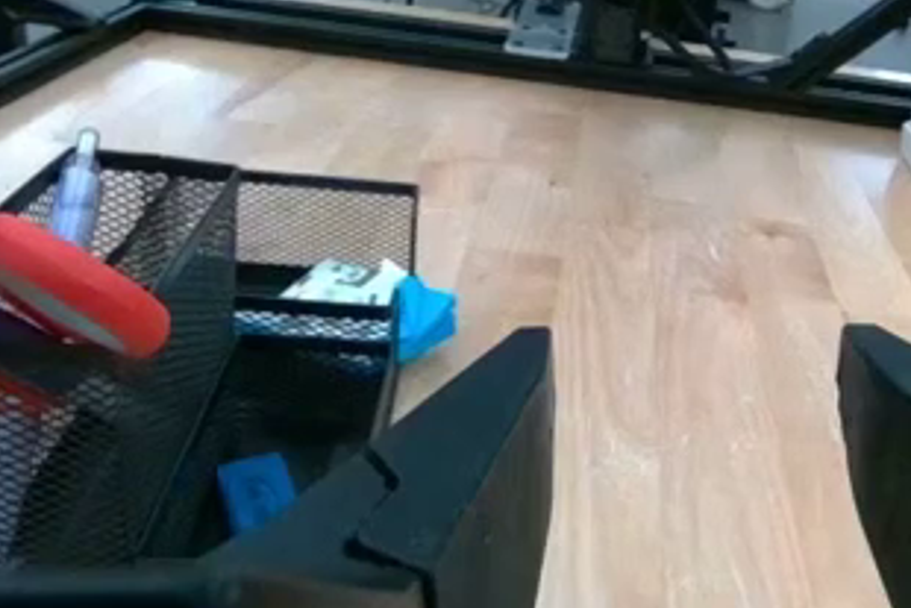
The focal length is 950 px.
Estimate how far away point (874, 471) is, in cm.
9.3
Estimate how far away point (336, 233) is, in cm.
43.9
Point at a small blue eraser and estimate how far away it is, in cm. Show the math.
Pixel: (257, 480)
Opposite edges: (223, 501), (291, 484)
Span in the image = sqrt((291 - 223)**2 + (501 - 484)**2) = 70 px
Physical span ~ 2.0 cm
Depth = focal length * physical span / span in the image = 950 * 2.0 / 70 = 27.1 cm
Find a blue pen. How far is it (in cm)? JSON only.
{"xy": [80, 183], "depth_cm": 25.7}
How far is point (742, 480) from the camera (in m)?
0.345
